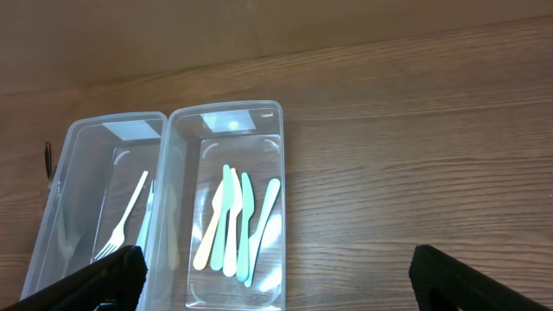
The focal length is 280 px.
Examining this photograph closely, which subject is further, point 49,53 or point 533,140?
point 49,53

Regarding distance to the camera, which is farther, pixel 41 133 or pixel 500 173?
pixel 41 133

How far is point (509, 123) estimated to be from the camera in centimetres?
45.7

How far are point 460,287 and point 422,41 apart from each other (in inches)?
23.14

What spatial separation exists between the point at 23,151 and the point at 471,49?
3.083ft

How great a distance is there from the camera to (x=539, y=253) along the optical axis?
15.21 inches

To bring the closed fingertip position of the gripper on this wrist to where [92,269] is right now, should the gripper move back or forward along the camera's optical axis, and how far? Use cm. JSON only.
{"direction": "back", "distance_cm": 2.2}

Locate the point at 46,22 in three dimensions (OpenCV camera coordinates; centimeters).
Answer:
(-40.3, -23.3, 49.2)

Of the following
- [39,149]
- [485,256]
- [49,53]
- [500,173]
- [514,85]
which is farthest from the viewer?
[39,149]

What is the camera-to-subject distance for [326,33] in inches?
21.16

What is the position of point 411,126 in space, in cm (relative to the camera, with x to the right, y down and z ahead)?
(23.8, -4.8, 48.3)

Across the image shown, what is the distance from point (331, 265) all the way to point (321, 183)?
0.129m

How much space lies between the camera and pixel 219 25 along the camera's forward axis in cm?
51.1

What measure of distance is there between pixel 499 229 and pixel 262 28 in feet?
1.660

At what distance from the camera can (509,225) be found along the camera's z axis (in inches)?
15.91

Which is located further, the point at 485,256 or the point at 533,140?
the point at 533,140

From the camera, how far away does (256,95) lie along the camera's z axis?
1.837 feet

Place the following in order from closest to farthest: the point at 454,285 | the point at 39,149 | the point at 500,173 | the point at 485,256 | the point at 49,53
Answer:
the point at 454,285 < the point at 485,256 < the point at 500,173 < the point at 49,53 < the point at 39,149

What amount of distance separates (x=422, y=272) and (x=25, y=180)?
74.7 cm

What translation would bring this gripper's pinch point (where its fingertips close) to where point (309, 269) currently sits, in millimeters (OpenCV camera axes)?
(55, 140, 333)

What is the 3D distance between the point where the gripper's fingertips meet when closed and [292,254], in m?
0.367

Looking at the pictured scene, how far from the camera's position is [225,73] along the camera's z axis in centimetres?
59.4

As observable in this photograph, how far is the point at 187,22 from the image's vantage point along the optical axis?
1.648ft

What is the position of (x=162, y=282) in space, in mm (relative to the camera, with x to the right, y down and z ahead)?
(-166, 191, 413)

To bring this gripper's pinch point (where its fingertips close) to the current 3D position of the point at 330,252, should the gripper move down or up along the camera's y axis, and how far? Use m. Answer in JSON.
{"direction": "down", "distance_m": 0.117}

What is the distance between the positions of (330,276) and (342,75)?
1.185ft

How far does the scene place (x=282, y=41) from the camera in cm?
55.5
